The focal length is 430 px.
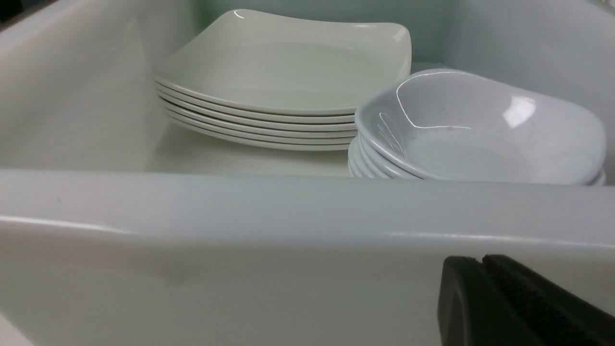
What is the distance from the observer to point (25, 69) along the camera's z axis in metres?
0.241

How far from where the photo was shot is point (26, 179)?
0.129m

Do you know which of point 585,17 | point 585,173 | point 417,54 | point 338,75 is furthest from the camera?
point 417,54

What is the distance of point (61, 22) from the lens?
27.3 centimetres

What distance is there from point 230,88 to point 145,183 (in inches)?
12.45

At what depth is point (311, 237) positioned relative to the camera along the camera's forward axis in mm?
114

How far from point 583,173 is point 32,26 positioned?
1.024 feet

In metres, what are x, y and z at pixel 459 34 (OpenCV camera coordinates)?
(0.190, -0.183, 0.553)

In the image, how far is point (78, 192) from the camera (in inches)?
4.92

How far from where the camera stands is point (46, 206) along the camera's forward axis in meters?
0.122

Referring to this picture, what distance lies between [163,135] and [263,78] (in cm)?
11.7

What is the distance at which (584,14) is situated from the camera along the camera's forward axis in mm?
326

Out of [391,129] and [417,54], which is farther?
[417,54]

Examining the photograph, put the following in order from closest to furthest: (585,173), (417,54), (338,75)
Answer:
1. (585,173)
2. (338,75)
3. (417,54)

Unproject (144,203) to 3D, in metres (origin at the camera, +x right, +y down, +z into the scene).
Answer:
(-0.046, 0.007, 0.122)

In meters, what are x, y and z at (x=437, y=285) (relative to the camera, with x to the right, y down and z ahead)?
(0.036, 0.030, 0.122)

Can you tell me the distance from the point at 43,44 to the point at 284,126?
0.175 meters

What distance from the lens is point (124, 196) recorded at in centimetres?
12.4

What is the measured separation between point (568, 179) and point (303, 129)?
199mm

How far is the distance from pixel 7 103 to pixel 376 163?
19.7 cm

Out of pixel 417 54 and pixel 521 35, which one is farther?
pixel 417 54

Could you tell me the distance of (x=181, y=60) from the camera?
438 millimetres

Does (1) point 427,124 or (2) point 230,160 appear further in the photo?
(2) point 230,160
